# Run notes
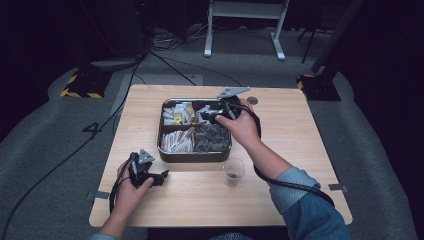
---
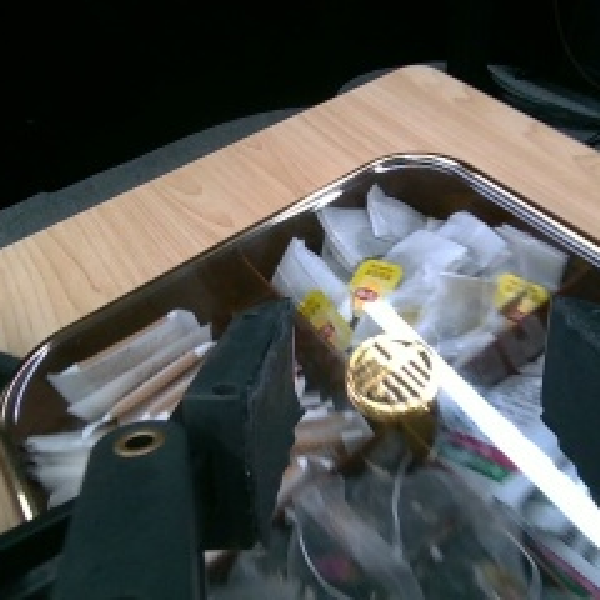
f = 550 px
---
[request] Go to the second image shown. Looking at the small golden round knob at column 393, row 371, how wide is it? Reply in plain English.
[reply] The small golden round knob at column 393, row 371 has a width of 1.2 in.
